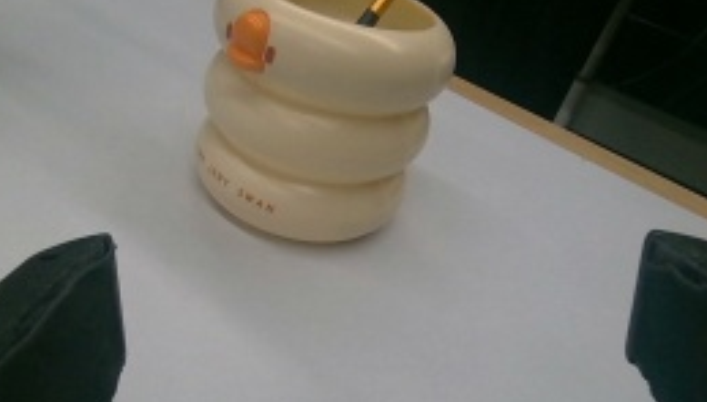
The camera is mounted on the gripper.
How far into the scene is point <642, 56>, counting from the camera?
Point <642, 56> sits about 160.8 centimeters away.
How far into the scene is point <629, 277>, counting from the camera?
Point <629, 277> sits about 32.6 centimeters away.
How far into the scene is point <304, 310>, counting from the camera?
Point <304, 310> sits about 23.4 centimeters away.
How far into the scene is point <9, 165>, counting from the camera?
Point <9, 165> sits about 25.3 centimeters away.
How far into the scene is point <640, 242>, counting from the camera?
Point <640, 242> sits about 36.3 centimeters away.
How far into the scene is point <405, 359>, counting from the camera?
Point <405, 359> sits about 22.8 centimeters away.
